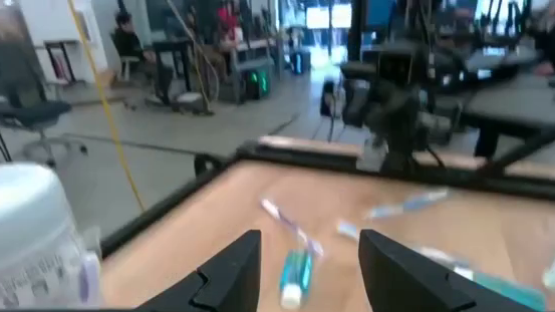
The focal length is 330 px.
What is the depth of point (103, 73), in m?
5.12
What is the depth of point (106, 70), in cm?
509.5
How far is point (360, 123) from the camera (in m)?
0.41
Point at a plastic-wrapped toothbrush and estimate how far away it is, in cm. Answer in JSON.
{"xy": [312, 245], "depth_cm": 48.8}
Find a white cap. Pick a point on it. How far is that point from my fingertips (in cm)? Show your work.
Where the fingertips would meet: at (308, 240), depth ≈ 11.0 cm
White cap: at (292, 292), depth ≈ 38.2 cm
Ahead = object depth - fingertip depth = 38.2 - 11.0 = 27.2 cm
Right of the fingertips ≈ 0.6 cm
Down from the fingertips ≈ 10.9 cm
Distance = √(ahead² + right² + down²) = √(27.2² + 0.6² + 10.9²) = 29.3 cm
